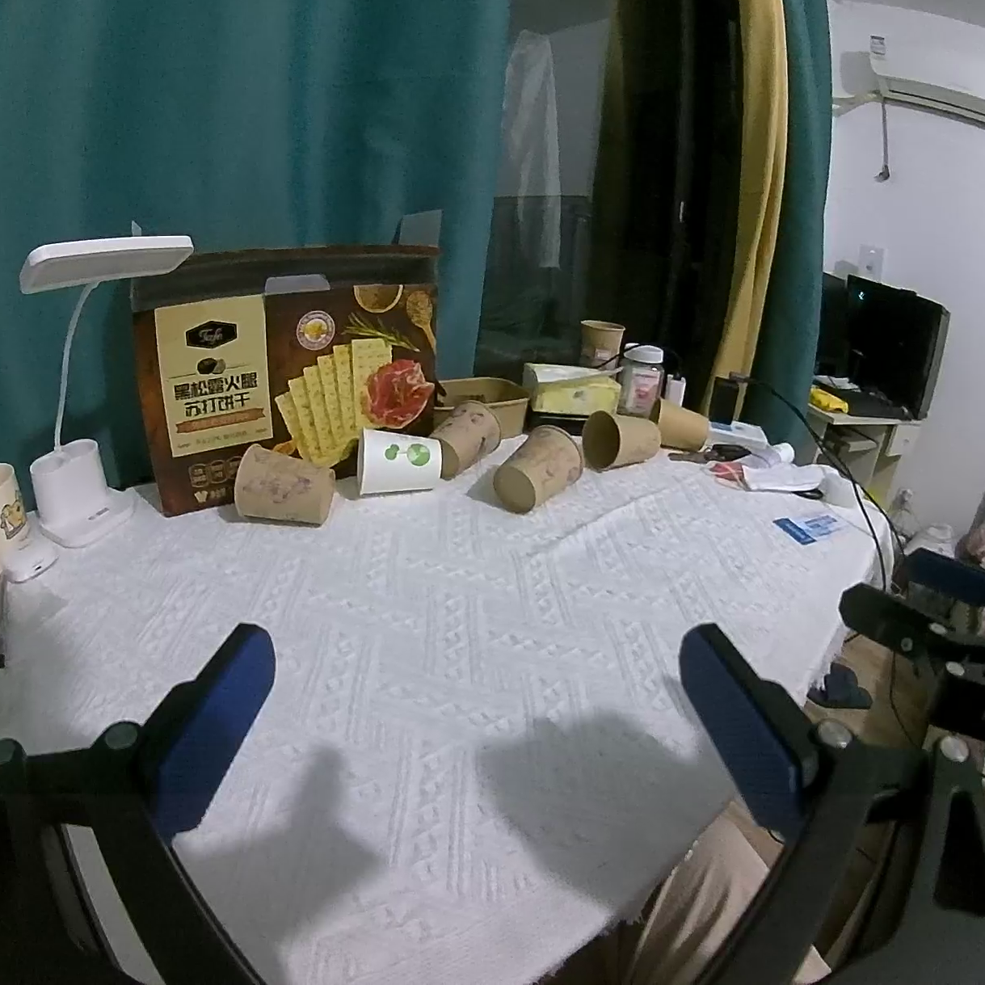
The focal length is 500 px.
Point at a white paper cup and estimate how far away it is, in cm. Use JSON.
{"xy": [393, 461], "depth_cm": 50.2}
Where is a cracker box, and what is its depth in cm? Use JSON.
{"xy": [280, 348], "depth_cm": 45.8}
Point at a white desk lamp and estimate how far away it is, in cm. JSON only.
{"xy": [78, 508], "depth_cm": 40.1}
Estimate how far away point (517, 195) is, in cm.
143.1
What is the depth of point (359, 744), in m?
0.258
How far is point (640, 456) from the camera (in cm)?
61.4
